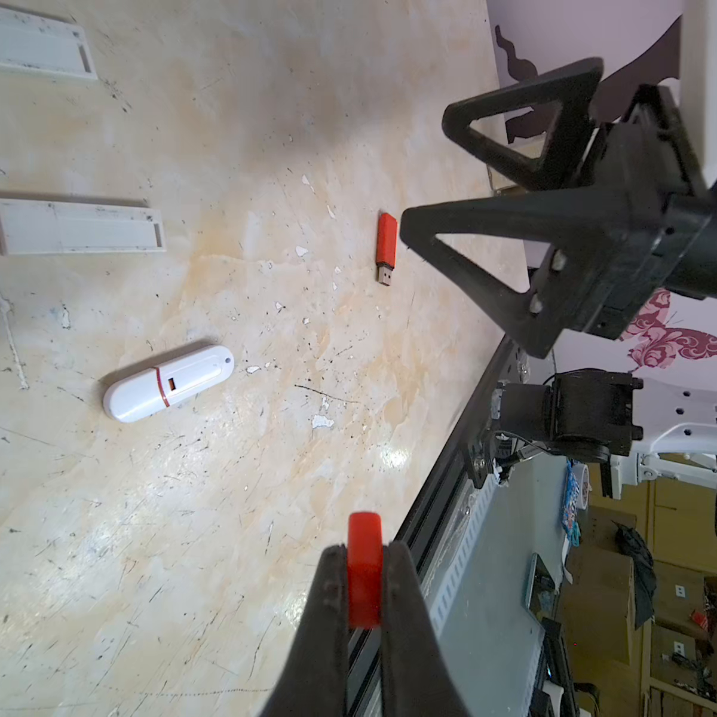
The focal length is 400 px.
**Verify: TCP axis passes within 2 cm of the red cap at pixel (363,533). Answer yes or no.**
yes

